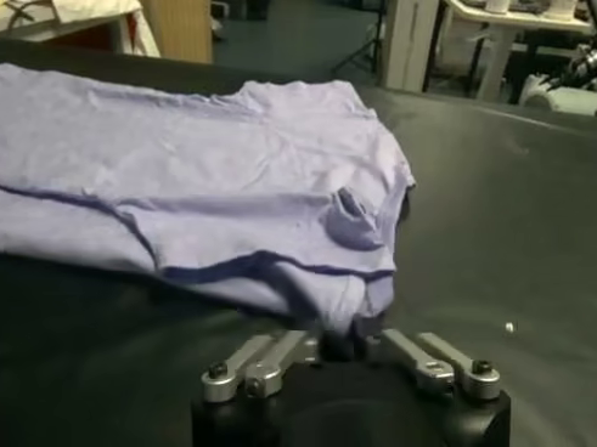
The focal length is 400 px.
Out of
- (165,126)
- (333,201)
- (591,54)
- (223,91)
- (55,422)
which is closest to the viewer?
(55,422)

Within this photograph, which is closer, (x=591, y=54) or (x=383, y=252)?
(x=383, y=252)

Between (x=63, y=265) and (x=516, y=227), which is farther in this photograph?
(x=516, y=227)

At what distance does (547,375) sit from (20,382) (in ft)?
0.918

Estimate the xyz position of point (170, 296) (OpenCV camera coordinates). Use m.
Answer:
(-0.079, 0.046, 0.251)

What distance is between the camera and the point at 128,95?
48.2 centimetres

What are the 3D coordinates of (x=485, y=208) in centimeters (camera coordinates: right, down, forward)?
(16.5, -1.3, 34.3)

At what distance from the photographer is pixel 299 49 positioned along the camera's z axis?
3740 mm

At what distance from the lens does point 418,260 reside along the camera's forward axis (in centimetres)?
28.5

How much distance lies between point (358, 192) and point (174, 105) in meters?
0.262

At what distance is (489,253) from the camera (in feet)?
0.969

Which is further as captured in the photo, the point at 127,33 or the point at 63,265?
the point at 127,33

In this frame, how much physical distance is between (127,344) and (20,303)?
0.256 ft

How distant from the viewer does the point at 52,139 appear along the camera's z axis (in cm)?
39.5

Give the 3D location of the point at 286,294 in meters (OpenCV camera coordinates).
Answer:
(-0.007, 0.046, 0.259)

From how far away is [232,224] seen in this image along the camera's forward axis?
29.6 centimetres

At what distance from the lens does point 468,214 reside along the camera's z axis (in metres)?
0.334

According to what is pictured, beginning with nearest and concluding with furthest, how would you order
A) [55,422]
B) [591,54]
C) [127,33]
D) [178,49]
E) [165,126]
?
[55,422]
[165,126]
[127,33]
[591,54]
[178,49]

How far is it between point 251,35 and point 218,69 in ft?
12.620

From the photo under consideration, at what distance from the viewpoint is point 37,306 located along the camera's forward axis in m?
0.244

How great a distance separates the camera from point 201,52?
2.611 meters

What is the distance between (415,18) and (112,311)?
3.799 feet

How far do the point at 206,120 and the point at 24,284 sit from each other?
253mm
